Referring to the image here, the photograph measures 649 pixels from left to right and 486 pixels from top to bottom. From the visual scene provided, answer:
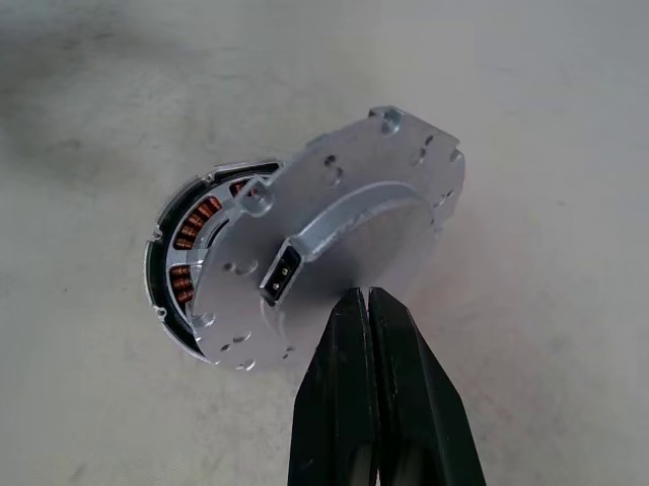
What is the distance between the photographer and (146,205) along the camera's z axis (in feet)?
0.649

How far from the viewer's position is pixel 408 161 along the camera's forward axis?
0.310ft

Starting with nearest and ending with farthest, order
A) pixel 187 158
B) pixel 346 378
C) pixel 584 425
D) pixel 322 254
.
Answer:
pixel 346 378
pixel 322 254
pixel 584 425
pixel 187 158

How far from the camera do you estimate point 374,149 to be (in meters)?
0.087

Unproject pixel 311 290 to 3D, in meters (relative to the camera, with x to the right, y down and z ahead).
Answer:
(-0.002, 0.012, 0.095)

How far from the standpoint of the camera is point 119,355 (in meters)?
0.171

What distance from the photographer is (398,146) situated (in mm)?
90

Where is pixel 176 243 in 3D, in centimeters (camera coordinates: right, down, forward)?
(-5.6, 0.1, 15.6)

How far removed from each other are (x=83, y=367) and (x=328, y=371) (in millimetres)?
145

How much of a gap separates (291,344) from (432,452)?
0.055 m

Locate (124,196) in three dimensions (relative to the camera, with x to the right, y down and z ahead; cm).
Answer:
(-9.8, -2.2, 19.9)

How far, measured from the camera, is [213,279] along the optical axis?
8.4 cm

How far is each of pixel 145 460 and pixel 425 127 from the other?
0.160 m

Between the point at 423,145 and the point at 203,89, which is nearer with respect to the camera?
the point at 423,145

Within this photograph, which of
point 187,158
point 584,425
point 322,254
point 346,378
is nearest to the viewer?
point 346,378

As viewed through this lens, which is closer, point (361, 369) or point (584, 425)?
point (361, 369)

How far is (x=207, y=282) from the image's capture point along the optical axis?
0.276 feet

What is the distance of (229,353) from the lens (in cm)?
10.1

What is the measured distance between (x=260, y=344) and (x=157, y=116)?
164mm

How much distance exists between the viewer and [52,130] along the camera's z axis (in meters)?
0.218

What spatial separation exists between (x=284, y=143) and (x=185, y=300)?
4.07 inches

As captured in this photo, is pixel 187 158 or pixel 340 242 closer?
pixel 340 242
